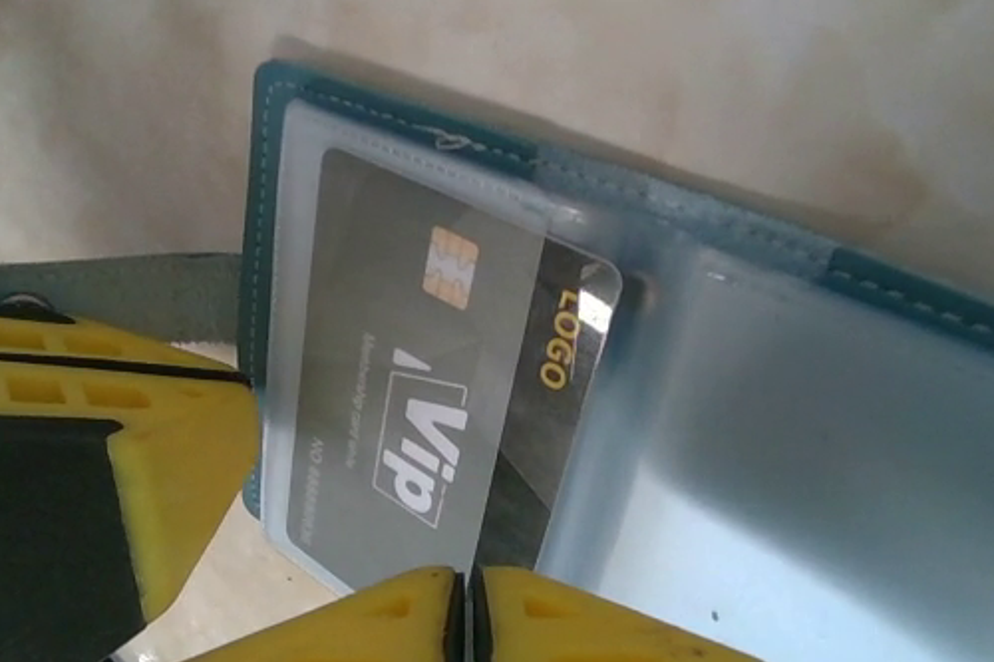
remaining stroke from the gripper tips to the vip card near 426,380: 42 mm
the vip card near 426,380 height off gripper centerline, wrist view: Up by 6 mm
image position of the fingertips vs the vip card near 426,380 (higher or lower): Lower
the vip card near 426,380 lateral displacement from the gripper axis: Left by 7 mm
